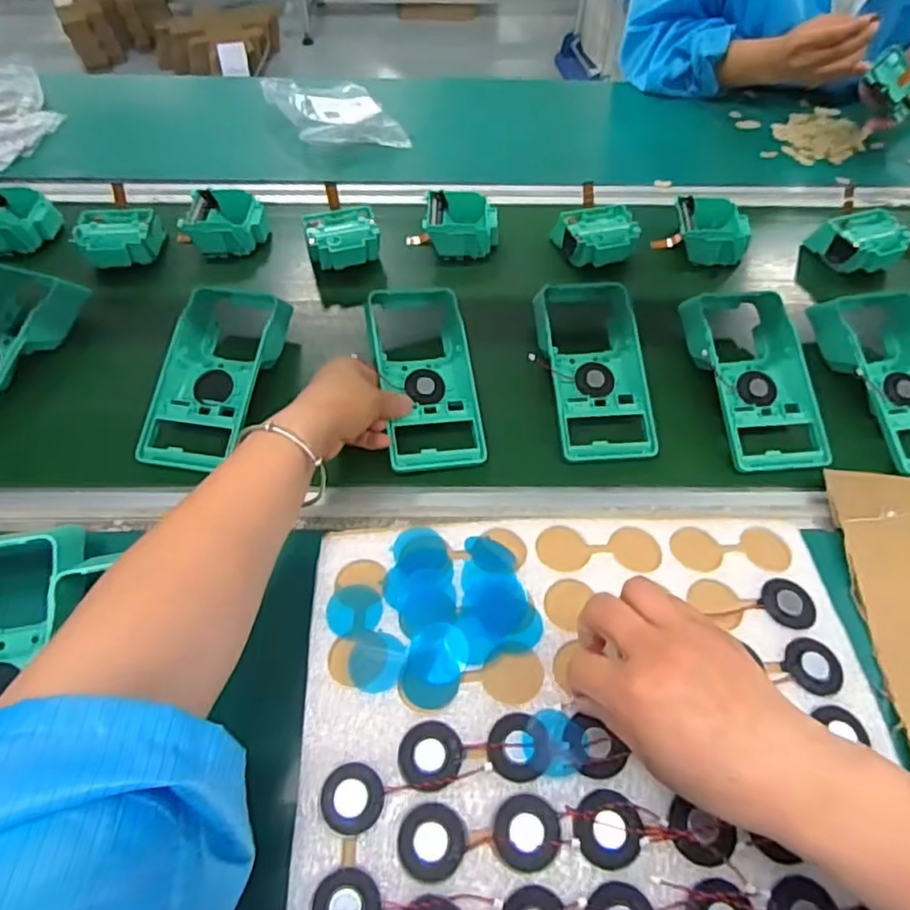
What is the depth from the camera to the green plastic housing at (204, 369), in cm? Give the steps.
Edges: (245, 290), (185, 471)
Real size across the line of sight ~ 16.9 cm
Apparent size = sqrt((245 - 185)**2 + (471 - 290)**2) = 191 px
Focal length ~ 630 px
Distance = focal length * real size / apparent size = 630 * 16.9 / 191 = 55.7 cm
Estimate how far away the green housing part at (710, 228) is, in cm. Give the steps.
Edges: (679, 232), (751, 232)
Real size across the line of sight ~ 7.9 cm
Apparent size = 751 - 679 = 72 px
Distance = focal length * real size / apparent size = 630 * 7.9 / 72 = 69.1 cm
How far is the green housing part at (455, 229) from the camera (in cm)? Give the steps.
Edges: (422, 225), (498, 225)
Real size across the line of sight ~ 8.4 cm
Apparent size = 498 - 422 = 76 px
Distance = focal length * real size / apparent size = 630 * 8.4 / 76 = 69.6 cm
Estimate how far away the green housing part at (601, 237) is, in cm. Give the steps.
Edges: (550, 237), (640, 237)
Real size across the line of sight ~ 9.7 cm
Apparent size = 640 - 550 = 90 px
Distance = focal length * real size / apparent size = 630 * 9.7 / 90 = 67.9 cm
